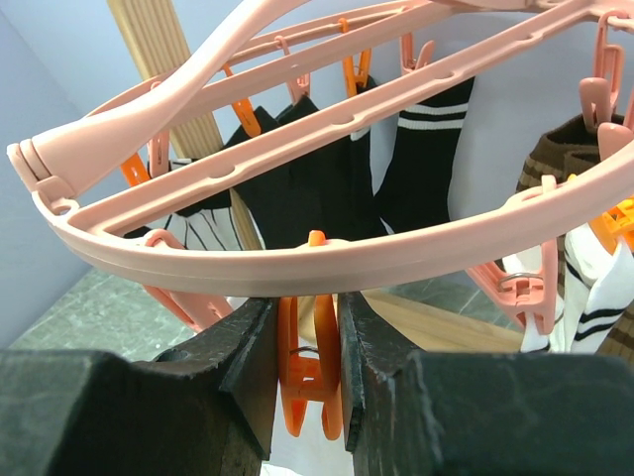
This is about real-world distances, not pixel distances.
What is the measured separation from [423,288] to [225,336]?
0.540 metres

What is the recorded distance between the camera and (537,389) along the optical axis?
0.031 m

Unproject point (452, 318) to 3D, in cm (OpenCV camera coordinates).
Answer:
(16.6, 10.8, 50.7)

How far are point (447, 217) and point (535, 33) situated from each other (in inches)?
12.04

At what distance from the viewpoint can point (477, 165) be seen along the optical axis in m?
0.436

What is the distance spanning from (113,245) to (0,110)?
841mm

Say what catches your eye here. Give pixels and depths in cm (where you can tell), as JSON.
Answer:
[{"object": "small orange clip", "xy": [312, 382], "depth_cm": 13.0}, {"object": "round pink plastic ring hanger", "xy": [297, 260]}]

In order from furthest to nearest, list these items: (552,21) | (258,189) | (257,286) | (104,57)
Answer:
(104,57), (258,189), (552,21), (257,286)

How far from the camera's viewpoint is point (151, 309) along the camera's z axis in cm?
72.4

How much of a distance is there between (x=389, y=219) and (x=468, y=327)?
170 millimetres

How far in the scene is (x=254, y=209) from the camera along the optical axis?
39.6cm

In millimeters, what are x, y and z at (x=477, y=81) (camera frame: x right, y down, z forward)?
(149, -150, 377)

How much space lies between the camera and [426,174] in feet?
1.502

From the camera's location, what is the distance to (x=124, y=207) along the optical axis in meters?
0.150

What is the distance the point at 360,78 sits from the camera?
1.262ft

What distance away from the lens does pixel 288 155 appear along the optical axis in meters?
0.174

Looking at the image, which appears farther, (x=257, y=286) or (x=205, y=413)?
(x=257, y=286)

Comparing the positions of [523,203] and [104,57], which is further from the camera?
[104,57]
